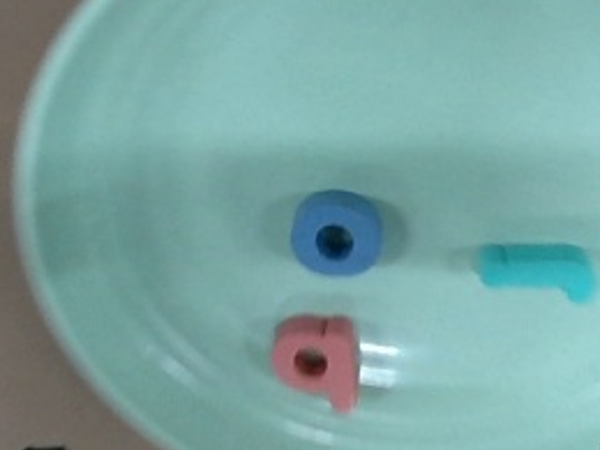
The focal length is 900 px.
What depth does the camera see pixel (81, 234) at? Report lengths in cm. 25.1
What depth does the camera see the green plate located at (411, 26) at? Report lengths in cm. 21.7
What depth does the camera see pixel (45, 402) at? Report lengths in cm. 31.7
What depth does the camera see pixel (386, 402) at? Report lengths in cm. 28.5
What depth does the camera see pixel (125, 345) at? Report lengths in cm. 27.0
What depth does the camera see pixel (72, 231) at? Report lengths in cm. 24.9
